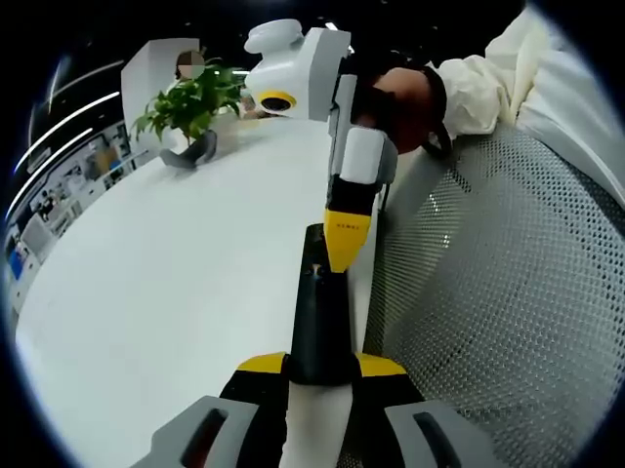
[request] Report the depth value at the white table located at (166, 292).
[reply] 6.2 in.
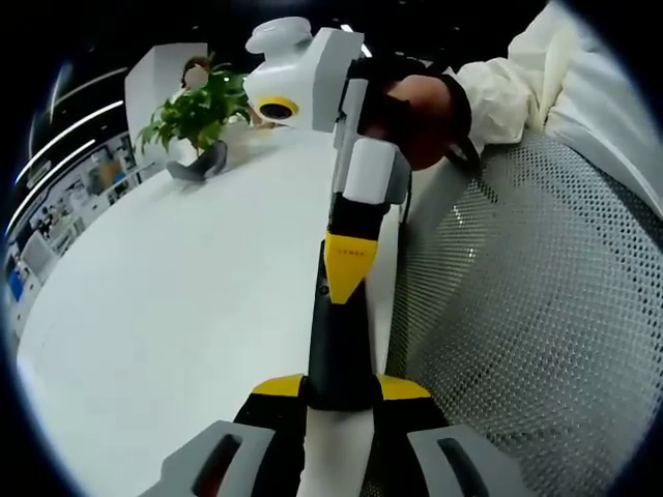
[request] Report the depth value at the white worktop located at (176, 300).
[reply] 6.6 in.
